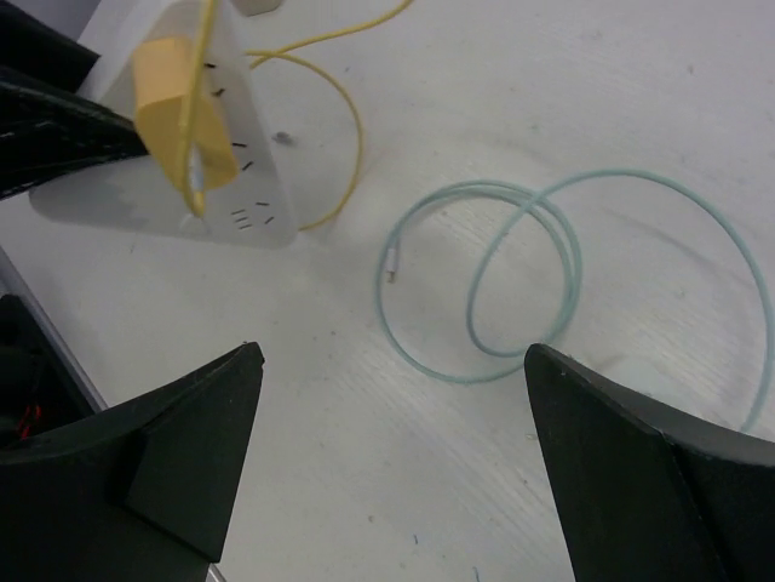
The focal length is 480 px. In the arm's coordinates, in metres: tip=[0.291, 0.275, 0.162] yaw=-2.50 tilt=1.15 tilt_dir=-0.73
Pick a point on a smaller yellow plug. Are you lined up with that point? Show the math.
Smaller yellow plug: pixel (160, 61)
Going straight down, the gripper lands at: (496, 383)
Offset right in the image ~ -0.075 m
Offset up in the image ~ 0.106 m
Image right, in the arm's axes = (cos(yaw), sin(yaw)) = (cos(-2.50), sin(-2.50)) = (-0.801, -0.598)
Image up, in the arm's axes = (-sin(yaw), cos(yaw)) = (0.598, -0.801)
Move = offset right * image right + offset up * image up = -0.075 * (-0.801, -0.598) + 0.106 * (0.598, -0.801) = (0.123, -0.040) m
New position = tip + move = (0.291, 0.275) + (0.123, -0.040) = (0.414, 0.235) m
Distance to move = sqrt(0.123**2 + (-0.040)**2) = 0.129 m
Lined up (within 0.02 m)? 0.129 >= 0.02, so no
